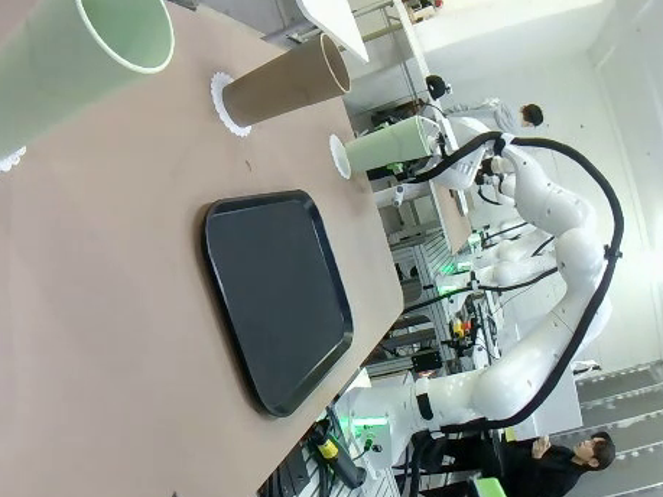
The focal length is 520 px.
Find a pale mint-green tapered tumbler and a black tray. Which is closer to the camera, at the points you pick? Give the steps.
Pale mint-green tapered tumbler: at (54, 62), depth ≈ 23.5 cm
Black tray: at (266, 243), depth ≈ 67.6 cm
Depths: 23.5 < 67.6
Answer: pale mint-green tapered tumbler
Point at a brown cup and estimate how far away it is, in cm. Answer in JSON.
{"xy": [304, 77], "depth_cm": 59.9}
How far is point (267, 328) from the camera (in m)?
0.634
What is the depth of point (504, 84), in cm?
456.1
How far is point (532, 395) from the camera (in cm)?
97.9
